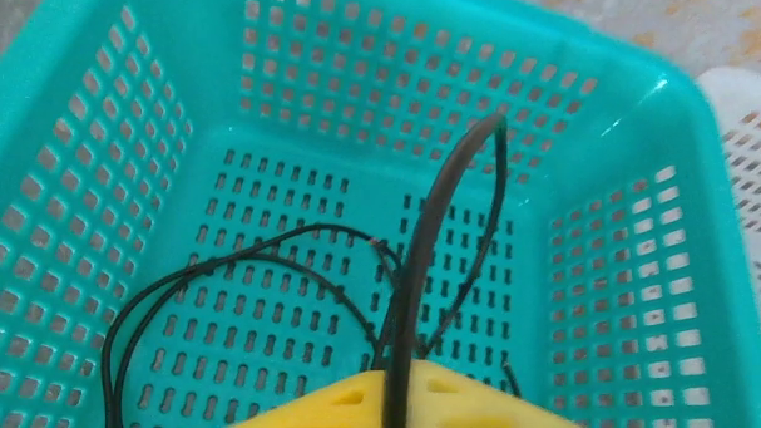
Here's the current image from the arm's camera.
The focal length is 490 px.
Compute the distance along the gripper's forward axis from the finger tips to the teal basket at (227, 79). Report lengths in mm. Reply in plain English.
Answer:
Counting only the direction the gripper points, the teal basket at (227, 79) is ahead of the jaw tips by 176 millimeters.
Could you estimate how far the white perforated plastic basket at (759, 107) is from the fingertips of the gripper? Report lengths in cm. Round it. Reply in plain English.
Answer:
The white perforated plastic basket at (759, 107) lies roughly 27 centimeters from the fingertips.
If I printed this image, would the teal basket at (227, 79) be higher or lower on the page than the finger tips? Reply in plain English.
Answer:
The teal basket at (227, 79) is higher in the image.
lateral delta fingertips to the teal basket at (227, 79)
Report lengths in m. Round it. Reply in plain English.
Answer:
The lateral shift required before the jaws line up with the teal basket at (227, 79) is 0.09 meters to the left.
